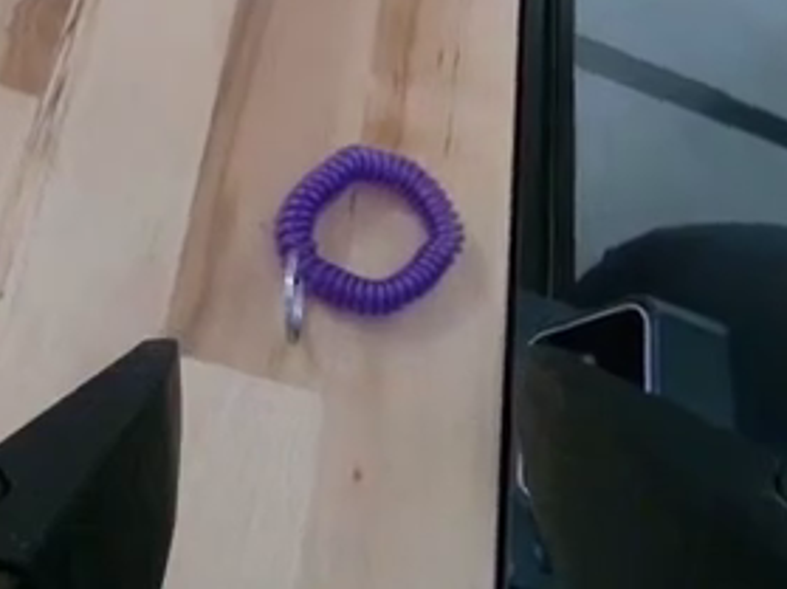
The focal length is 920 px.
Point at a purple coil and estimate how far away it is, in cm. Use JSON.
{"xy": [365, 297], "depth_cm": 23.6}
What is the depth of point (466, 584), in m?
0.223
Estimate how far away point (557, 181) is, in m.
0.281
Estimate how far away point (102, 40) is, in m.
0.246
